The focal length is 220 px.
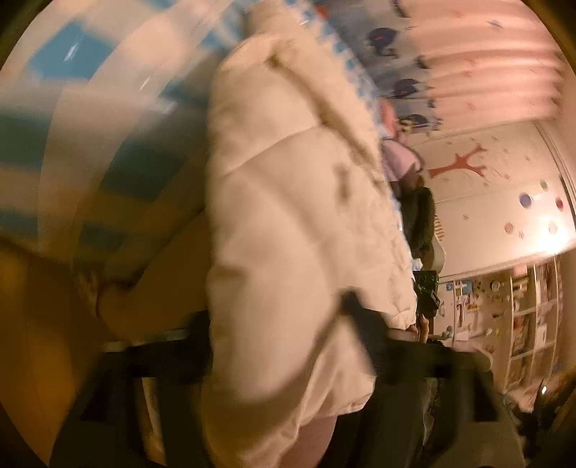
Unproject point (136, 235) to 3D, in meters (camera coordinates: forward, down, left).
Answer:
(0.211, 0.000, 0.170)

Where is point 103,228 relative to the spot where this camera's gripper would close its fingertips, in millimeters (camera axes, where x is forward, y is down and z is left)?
(48, -43, 196)

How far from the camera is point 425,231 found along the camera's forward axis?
0.931m

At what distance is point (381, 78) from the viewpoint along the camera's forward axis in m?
1.087

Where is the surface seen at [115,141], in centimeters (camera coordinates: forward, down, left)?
(11.0, -6.6, 11.9)

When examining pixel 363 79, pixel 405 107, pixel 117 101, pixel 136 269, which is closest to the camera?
pixel 117 101

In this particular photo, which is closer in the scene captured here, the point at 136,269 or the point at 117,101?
the point at 117,101

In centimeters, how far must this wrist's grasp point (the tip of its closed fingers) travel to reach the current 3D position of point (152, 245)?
19.6

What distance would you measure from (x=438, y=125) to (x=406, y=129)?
0.412m

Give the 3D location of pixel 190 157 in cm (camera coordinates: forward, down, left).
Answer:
(15.5, -6.1, 7.5)

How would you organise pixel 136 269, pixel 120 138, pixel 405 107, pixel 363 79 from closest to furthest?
pixel 120 138 → pixel 136 269 → pixel 363 79 → pixel 405 107

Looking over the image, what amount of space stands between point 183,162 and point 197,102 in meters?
0.051

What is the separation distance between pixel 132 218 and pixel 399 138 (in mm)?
1613

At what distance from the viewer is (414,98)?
1.254 metres

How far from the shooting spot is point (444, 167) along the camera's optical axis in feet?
5.420

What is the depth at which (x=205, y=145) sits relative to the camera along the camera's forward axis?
0.153m

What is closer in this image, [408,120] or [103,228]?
[103,228]

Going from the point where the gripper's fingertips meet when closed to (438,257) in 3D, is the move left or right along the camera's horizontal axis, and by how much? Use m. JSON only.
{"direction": "right", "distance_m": 0.928}

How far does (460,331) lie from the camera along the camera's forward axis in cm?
162.6

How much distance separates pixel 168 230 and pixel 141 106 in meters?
0.146

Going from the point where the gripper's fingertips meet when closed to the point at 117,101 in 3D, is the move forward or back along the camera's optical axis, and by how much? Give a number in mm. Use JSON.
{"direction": "back", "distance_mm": 41}

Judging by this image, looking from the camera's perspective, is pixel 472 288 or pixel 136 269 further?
pixel 472 288

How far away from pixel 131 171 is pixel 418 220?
1.092 meters

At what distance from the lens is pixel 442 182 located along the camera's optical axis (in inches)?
65.01

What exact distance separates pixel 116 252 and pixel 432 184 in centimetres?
222.1

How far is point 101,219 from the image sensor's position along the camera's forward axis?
0.167m

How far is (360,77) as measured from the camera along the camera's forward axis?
0.864 m
